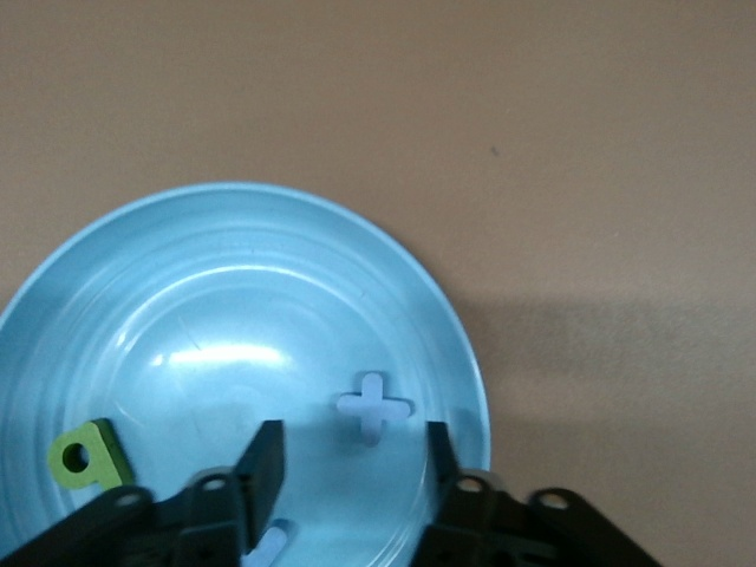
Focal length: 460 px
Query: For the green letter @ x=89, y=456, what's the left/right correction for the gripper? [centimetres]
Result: Roughly 11.4 cm to the left.
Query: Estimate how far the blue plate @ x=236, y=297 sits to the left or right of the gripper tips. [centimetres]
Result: Close to 5.2 cm to the left.
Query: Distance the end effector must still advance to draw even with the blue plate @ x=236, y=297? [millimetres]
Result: About 38 mm.
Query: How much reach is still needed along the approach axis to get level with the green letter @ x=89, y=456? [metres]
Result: 0.027 m from the fingertips.
